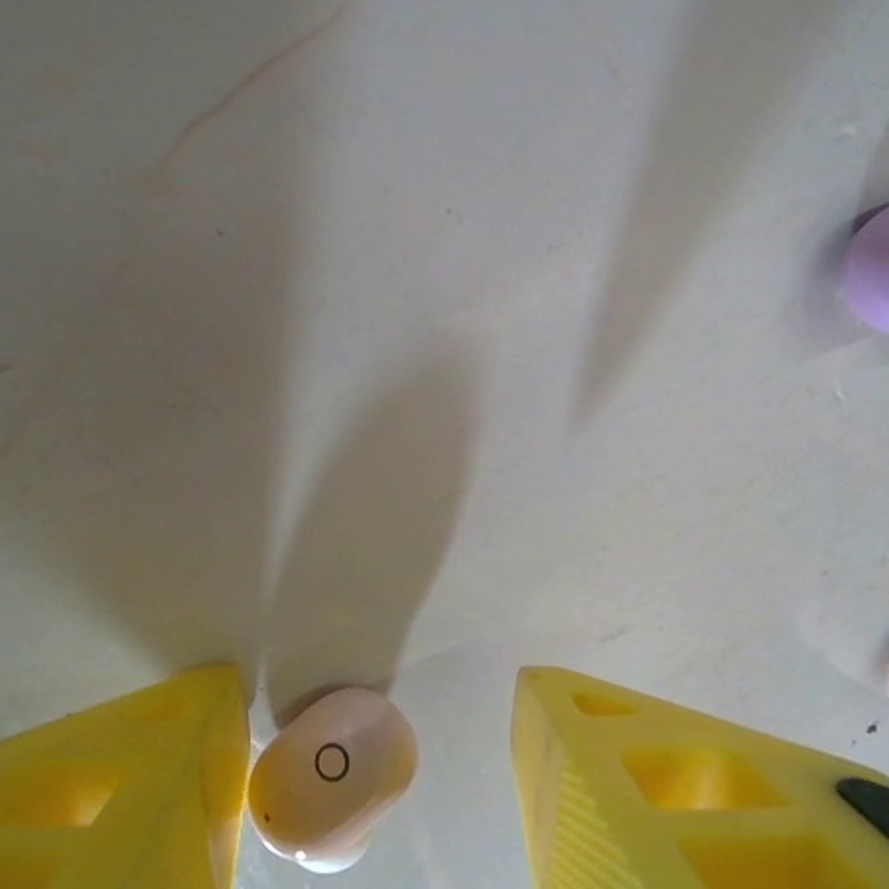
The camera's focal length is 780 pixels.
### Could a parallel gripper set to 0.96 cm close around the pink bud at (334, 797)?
nope

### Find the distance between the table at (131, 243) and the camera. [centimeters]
6.4 cm

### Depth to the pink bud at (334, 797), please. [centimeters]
8.9 cm

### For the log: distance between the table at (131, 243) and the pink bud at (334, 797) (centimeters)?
6.5 cm

